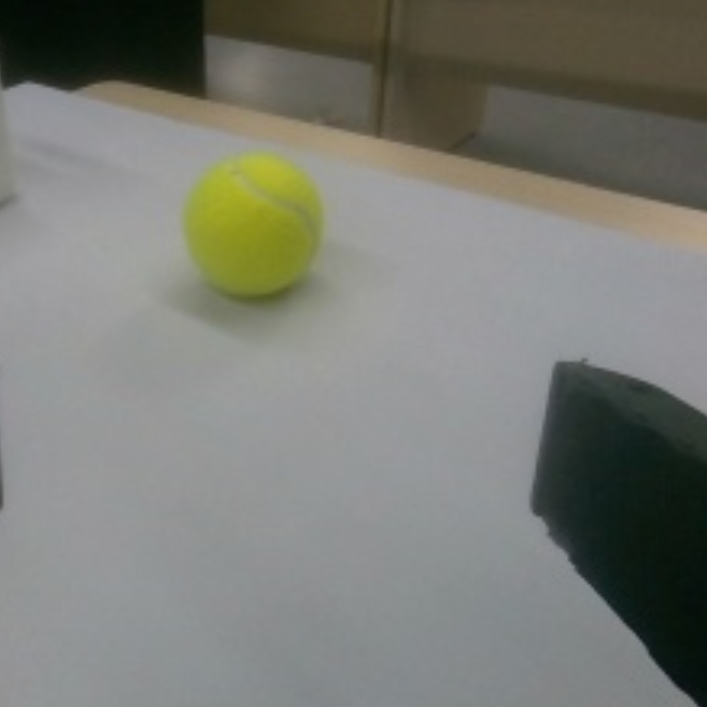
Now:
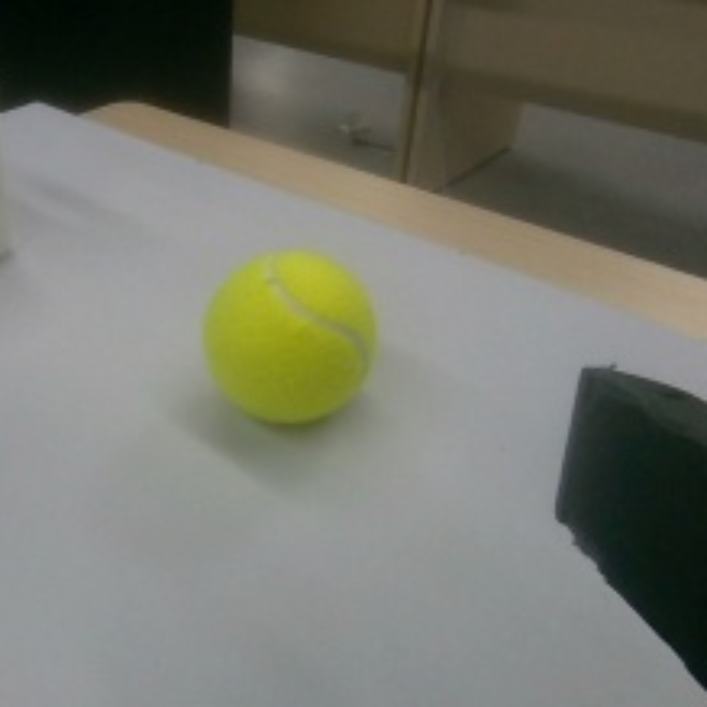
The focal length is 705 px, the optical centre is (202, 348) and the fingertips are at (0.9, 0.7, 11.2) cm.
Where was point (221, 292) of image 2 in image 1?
[195, 188]
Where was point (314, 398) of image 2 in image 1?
[273, 266]
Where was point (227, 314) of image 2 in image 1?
[201, 203]
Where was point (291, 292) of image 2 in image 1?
[250, 180]
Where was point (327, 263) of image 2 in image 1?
[280, 159]
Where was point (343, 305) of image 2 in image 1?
[293, 188]
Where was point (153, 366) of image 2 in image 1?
[143, 267]
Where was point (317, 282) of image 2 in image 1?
[271, 172]
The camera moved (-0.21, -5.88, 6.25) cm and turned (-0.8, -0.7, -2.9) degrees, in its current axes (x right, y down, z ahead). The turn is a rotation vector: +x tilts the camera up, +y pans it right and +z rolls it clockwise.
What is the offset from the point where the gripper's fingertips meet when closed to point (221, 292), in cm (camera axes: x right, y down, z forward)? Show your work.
Same point in image 1: (195, 188)
Lens distortion: small
Corrected for the turn = (195, 188) rotated by (0.8, 0.7, 2.9) degrees = (212, 178)
Disparity in y = 178 - 292 = -114 px
Pixels from centre = 178 - 348 = -170 px
Depth = (focal length * move down - pixels from centre * move ahead) / disparity = (705 * (-5.88) - (-170) * 6.25) / (-114) = (-4145.4 - (-1062.5)) / (-114) = -3082.9 / (-114) = 27.0 cm
Right of the camera = (x - centre x) * depth / focal length = (221 - 202) * 27.0 / 705 = 0.7 cm
Down from the camera = (y - centre y) * depth / focal length = (292 - 348) * 27.0 / 705 = -2.1 cm
From the fingertips = (right, down, depth) - fingertips = (0.7, -2.1, 27.0) - (0.9, 0.7, 11.2) = (-0.2, -2.8, 15.8) cm
Would closing now pinch that exact spot? no
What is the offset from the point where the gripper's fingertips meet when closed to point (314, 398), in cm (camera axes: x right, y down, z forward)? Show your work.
Same point in image 1: (273, 266)
Lens distortion: small
Corrected for the turn = (273, 266) rotated by (0.8, 0.7, 2.9) degrees = (286, 260)
Disparity in y = 260 - 398 = -138 px
Pixels from centre = 260 - 348 = -88 px
Depth = (focal length * move down - pixels from centre * move ahead) / disparity = (705 * (-5.88) - (-88) * 6.25) / (-138) = (-4145.4 - (-550)) / (-138) = -3595.4 / (-138) = 26.1 cm
Right of the camera = (x - centre x) * depth / focal length = (314 - 202) * 26.1 / 705 = 4.1 cm
Down from the camera = (y - centre y) * depth / focal length = (398 - 348) * 26.1 / 705 = 1.9 cm
From the fingertips = (right, down, depth) - fingertips = (4.1, 1.9, 26.1) - (0.9, 0.7, 11.2) = (3.2, 1.2, 14.9) cm
Would closing now pinch that exact spot? no
